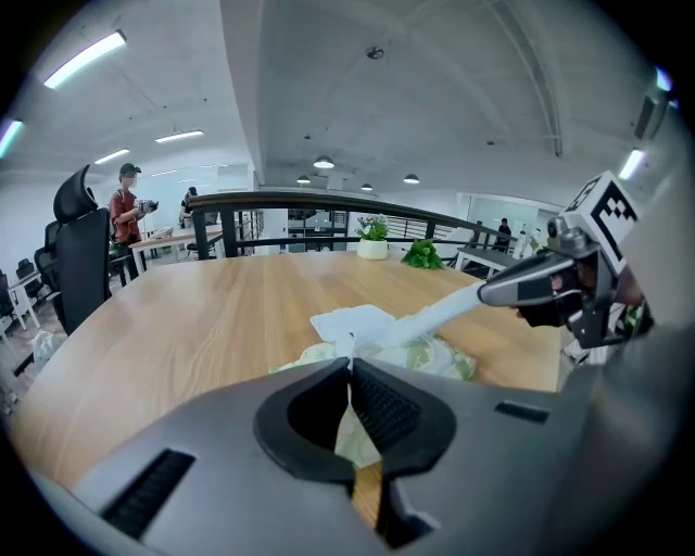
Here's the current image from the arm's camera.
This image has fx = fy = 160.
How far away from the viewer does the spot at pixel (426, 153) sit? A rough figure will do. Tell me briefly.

About 4.1 m from the camera.

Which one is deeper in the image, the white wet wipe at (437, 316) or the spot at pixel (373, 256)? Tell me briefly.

The spot at pixel (373, 256) is the farther one.

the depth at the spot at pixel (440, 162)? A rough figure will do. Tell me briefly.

I'd say 4.2 m.

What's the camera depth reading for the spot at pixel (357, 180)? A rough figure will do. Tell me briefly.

About 6.1 m.

